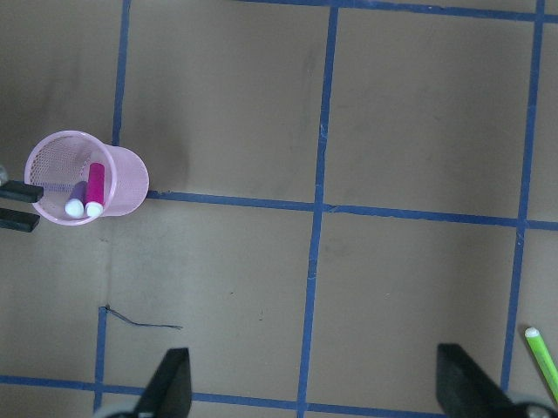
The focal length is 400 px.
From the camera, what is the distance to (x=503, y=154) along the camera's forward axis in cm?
46.8

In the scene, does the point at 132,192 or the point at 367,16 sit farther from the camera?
the point at 367,16

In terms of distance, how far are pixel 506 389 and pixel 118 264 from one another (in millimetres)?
486

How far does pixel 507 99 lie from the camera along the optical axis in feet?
1.53

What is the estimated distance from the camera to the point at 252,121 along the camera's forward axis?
18.59 inches

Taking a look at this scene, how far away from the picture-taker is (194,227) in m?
0.48

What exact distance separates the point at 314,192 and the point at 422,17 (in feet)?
0.78

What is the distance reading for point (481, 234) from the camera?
1.549 feet

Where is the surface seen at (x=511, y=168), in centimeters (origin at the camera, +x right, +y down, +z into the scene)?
(26.5, -4.4, 46.9)

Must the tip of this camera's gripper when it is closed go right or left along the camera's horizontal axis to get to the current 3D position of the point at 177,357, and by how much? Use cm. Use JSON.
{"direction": "left", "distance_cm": 4.7}

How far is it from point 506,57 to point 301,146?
25.9 cm

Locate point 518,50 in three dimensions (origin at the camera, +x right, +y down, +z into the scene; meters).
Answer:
(0.271, -0.181, 0.464)

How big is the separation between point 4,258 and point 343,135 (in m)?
0.43

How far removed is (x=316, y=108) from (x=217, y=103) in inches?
4.55

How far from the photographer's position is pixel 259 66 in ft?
1.54

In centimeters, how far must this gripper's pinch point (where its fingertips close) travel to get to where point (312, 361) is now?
34.5

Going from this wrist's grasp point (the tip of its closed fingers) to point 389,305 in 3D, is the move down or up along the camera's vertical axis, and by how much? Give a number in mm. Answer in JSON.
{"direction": "down", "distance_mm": 57}

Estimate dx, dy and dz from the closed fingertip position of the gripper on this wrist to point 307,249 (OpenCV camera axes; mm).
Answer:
(16, -9, 316)

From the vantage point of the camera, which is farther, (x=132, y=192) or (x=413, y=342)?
(x=413, y=342)

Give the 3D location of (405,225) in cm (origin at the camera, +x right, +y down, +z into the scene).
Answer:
(14.3, 2.3, 47.3)

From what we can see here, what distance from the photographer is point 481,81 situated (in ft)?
1.53

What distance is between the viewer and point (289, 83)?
0.47 m

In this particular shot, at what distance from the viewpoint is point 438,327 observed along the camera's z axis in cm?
47.6

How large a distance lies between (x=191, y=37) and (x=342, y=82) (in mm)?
184

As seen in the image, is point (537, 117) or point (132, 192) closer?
point (132, 192)
